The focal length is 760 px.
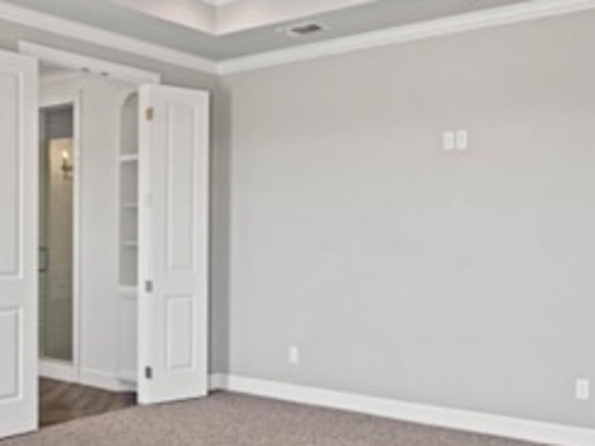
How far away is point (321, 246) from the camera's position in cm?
569

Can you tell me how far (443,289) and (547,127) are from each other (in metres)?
1.25

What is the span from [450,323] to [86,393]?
10.3 feet

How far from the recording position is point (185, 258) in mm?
5864

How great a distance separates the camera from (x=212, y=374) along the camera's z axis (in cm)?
619

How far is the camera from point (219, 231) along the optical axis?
20.4 ft

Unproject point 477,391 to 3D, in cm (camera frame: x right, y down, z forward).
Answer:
(117, 110, 479)

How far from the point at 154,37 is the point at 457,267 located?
106 inches

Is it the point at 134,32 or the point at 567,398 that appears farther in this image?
the point at 134,32

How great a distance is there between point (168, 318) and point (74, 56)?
1922 millimetres

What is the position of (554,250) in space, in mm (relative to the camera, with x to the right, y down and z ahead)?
(1567, 173, 4494)

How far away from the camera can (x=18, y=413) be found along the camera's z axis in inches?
192

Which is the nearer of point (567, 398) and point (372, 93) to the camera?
point (567, 398)

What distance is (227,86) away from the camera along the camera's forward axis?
251 inches

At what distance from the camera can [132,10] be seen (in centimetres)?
501

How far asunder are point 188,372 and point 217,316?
1.80 feet

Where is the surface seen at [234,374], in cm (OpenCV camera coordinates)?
(-49, 124, 619)

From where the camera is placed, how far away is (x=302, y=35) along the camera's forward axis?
5.50 metres

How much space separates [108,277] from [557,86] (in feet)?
13.1

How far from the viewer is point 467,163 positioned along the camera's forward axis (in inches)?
194
